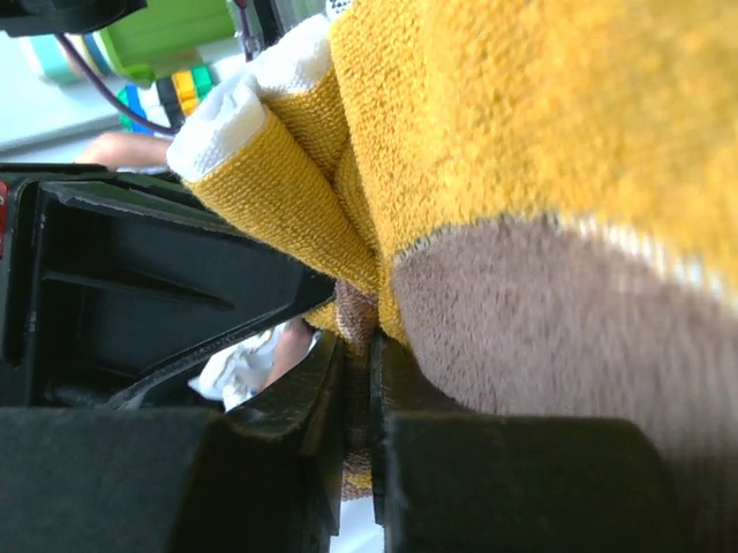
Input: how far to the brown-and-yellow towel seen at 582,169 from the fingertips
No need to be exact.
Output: 10 cm
